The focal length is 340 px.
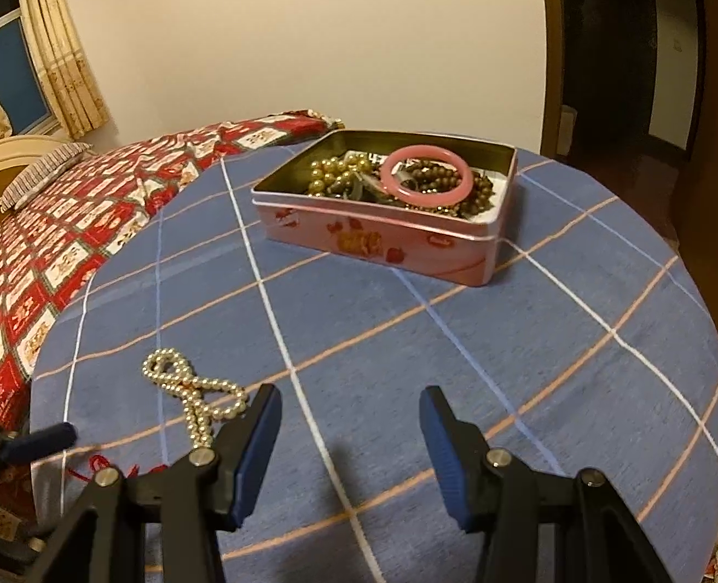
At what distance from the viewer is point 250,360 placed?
0.195 metres

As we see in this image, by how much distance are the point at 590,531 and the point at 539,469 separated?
8.7cm

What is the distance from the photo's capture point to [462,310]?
19.9 centimetres

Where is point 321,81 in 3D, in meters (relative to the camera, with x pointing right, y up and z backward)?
(-0.163, 0.978, -1.332)

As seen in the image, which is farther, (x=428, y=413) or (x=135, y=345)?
(x=135, y=345)

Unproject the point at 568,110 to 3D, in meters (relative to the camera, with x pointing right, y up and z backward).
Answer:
(1.239, 1.079, -1.473)

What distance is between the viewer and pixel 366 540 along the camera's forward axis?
0.373 ft

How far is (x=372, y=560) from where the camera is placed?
0.106 meters

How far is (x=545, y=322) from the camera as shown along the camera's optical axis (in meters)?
0.181

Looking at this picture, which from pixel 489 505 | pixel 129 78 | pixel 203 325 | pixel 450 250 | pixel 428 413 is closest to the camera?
pixel 489 505

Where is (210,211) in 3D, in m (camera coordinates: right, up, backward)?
(-0.160, 0.089, -0.334)

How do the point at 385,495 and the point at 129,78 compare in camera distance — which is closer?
the point at 385,495

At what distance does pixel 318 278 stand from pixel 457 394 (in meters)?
0.127

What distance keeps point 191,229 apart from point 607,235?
39.2 cm

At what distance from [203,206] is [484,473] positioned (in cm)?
37.3

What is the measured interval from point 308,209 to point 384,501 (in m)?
0.194

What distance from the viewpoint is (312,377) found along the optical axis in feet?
0.593

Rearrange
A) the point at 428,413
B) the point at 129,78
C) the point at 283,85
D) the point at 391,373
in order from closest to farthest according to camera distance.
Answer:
the point at 428,413, the point at 391,373, the point at 283,85, the point at 129,78

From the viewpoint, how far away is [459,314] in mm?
198

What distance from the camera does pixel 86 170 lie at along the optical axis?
0.891m

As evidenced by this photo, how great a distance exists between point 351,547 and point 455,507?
75 millimetres

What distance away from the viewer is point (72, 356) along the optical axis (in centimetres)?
20.6

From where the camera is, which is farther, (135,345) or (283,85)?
(283,85)
